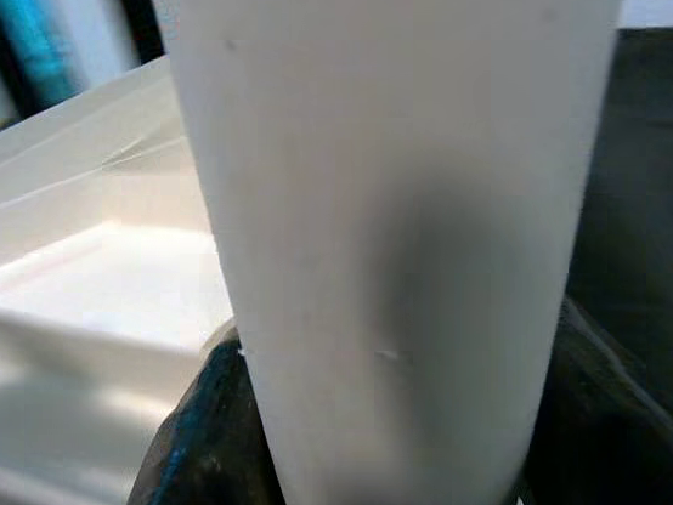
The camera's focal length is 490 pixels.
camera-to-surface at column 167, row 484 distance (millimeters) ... 55
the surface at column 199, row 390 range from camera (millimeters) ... 66
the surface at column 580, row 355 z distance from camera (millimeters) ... 62
